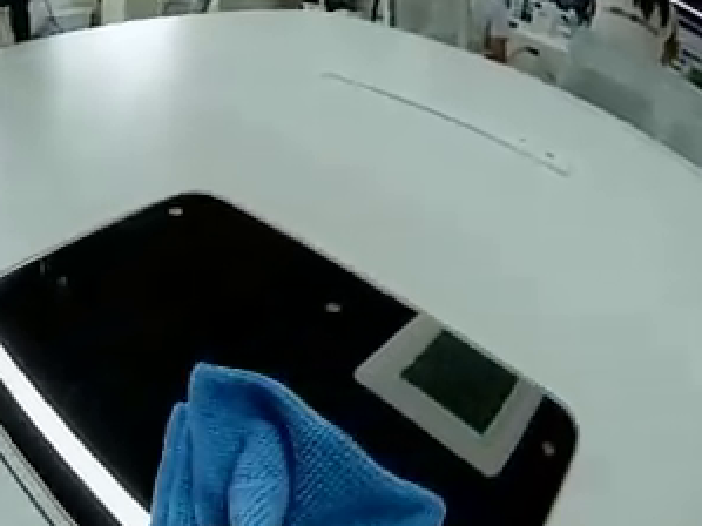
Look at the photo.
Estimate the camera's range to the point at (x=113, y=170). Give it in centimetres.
The point at (x=113, y=170) sits about 27.8 centimetres away.
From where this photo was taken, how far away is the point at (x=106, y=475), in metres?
Looks like 0.120 metres.
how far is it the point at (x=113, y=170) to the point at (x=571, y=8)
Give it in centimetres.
Around 594.2 centimetres.
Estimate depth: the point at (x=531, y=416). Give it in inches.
Looks like 7.0 inches.
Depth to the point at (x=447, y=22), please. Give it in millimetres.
2038 millimetres or so.
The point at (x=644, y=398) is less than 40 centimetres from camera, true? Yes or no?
Yes.
